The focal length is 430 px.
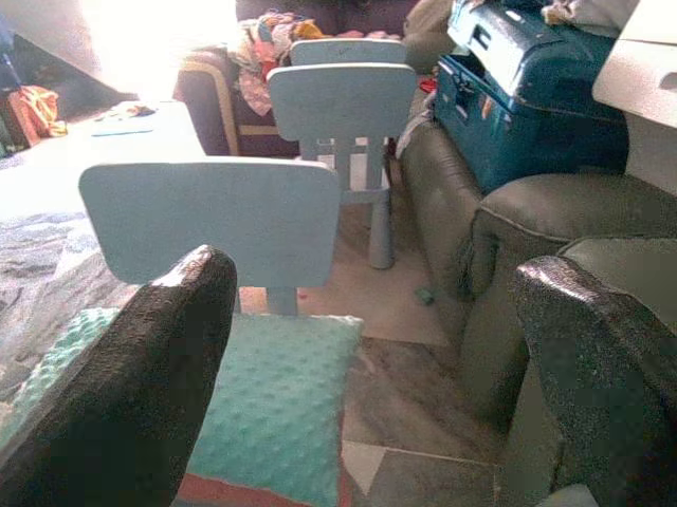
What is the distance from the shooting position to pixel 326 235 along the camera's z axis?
0.622 metres

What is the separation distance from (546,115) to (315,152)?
62.6 cm

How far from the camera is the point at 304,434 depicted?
474mm

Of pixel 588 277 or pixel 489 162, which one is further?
pixel 489 162

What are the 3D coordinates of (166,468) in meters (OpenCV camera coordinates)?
(-0.028, 0.037, 0.069)

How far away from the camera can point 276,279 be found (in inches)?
25.85

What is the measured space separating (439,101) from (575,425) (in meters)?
1.244

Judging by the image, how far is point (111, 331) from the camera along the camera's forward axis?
0.211 ft

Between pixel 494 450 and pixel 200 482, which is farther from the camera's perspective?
pixel 494 450

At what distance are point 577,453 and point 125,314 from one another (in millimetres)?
83

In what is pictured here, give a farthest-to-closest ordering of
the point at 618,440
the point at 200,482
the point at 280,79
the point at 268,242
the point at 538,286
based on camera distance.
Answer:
the point at 280,79 > the point at 268,242 > the point at 200,482 > the point at 538,286 > the point at 618,440

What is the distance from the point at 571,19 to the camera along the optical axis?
78.7cm

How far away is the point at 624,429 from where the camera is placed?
66 mm

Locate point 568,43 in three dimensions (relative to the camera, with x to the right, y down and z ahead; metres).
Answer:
(0.392, -0.333, 0.726)

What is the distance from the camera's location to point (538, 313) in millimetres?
89

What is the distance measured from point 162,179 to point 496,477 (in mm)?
842

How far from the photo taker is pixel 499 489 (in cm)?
83.6
